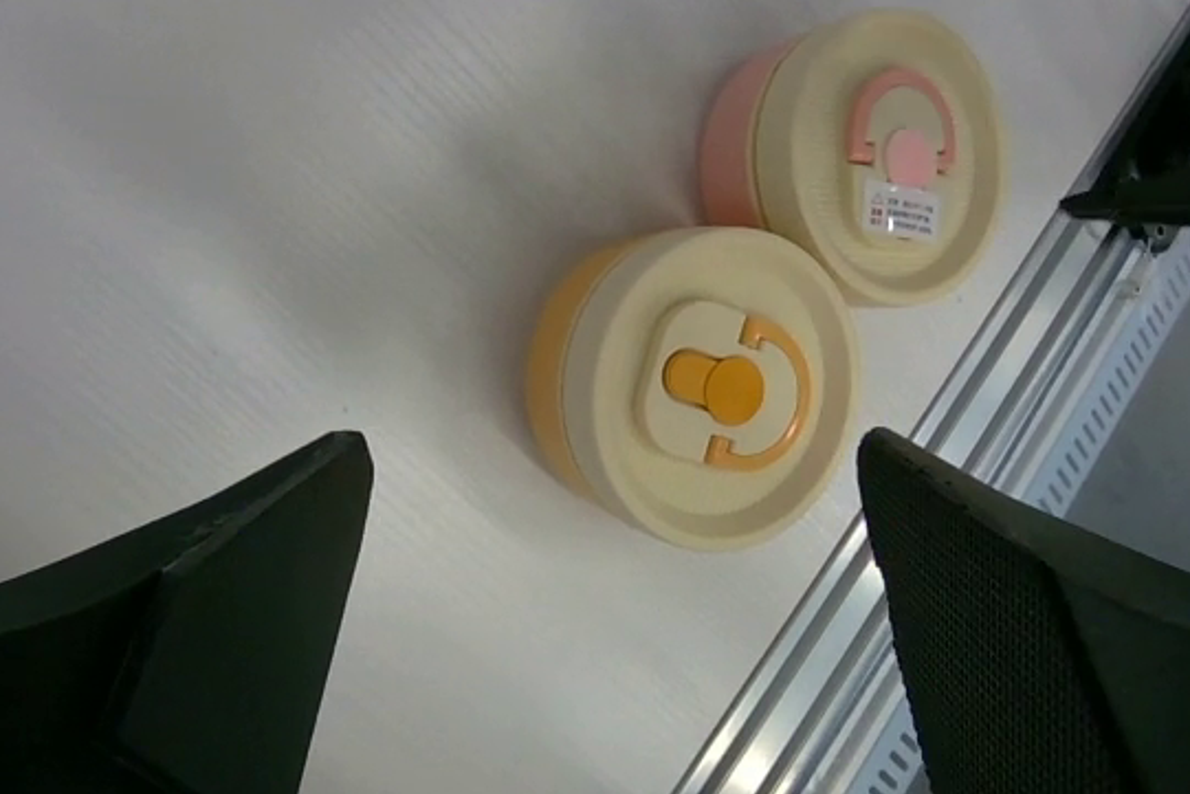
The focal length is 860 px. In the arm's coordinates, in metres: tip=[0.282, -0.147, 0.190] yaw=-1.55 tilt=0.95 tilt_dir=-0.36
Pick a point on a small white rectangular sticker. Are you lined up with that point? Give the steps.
Small white rectangular sticker: pixel (894, 210)
Spot straight below the gripper: (383, 388)
Offset right in the image ≈ 0.180 m
Offset up in the image ≈ 0.066 m
Image right, in the arm's axes = (cos(yaw), sin(yaw)) = (cos(-1.55), sin(-1.55)) = (0.021, -1.000)
Image up, in the arm's axes = (-sin(yaw), cos(yaw)) = (1.000, 0.021)
Move = offset right × image right + offset up × image up = 0.180 × (0.021, -1.000) + 0.066 × (1.000, 0.021) = (0.070, -0.179) m
New position = tip + move = (0.282, -0.147) + (0.070, -0.179) = (0.352, -0.326) m
Distance to move = √(0.070² + (-0.179)²) = 0.192 m
Lined up (within 0.02 m)? 0.192 ≥ 0.02, so no
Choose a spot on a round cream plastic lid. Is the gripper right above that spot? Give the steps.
Round cream plastic lid: pixel (880, 155)
Spot straight below the gripper: (383, 388)
Offset right in the image ≈ 0.174 m
Offset up in the image ≈ 0.086 m
Image right, in the arm's axes = (cos(yaw), sin(yaw)) = (cos(-1.55), sin(-1.55)) = (0.021, -1.000)
Image up, in the arm's axes = (-sin(yaw), cos(yaw)) = (1.000, 0.021)
Move = offset right × image right + offset up × image up = 0.174 × (0.021, -1.000) + 0.086 × (1.000, 0.021) = (0.090, -0.172) m
New position = tip + move = (0.282, -0.147) + (0.090, -0.172) = (0.372, -0.319) m
Distance to move = √(0.090² + (-0.172)²) = 0.194 m
Lined up (within 0.02 m)? 0.194 ≥ 0.02, so no
